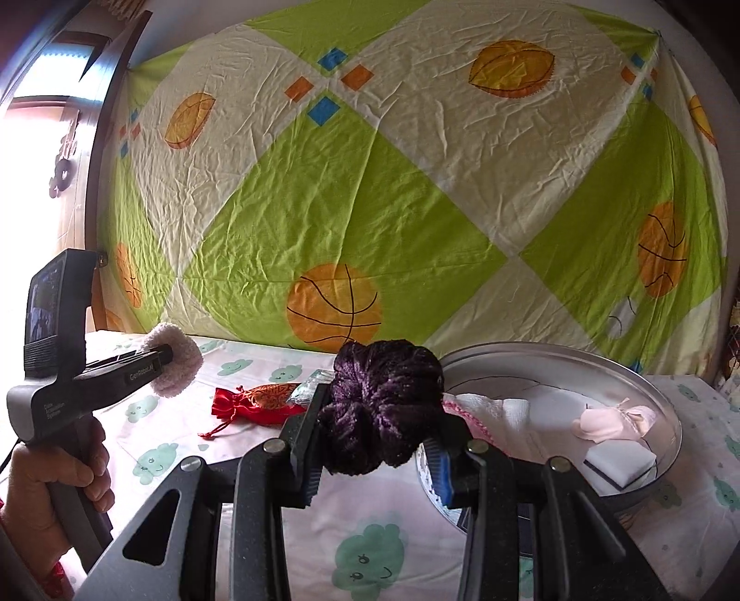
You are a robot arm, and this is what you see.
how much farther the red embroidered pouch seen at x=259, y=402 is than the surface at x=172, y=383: 6.7 centimetres
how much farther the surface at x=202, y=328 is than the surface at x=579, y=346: 14.2 centimetres
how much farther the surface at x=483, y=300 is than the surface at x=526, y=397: 6.4 centimetres
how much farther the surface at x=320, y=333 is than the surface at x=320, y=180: 8.5 centimetres
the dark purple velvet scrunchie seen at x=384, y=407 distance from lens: 8.9 centimetres
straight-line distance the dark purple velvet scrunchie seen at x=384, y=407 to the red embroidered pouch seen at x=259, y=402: 23.2 centimetres
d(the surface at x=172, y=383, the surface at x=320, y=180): 30.6 centimetres
